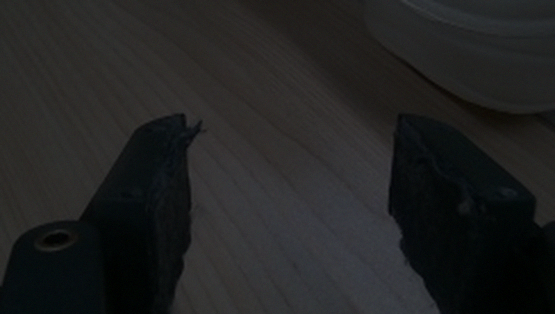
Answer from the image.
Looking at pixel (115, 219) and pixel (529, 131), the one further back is pixel (529, 131).
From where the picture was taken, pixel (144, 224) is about 71 mm away.
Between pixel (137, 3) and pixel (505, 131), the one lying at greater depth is pixel (137, 3).
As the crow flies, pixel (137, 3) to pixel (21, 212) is 114 mm.
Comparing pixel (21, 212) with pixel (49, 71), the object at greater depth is pixel (49, 71).
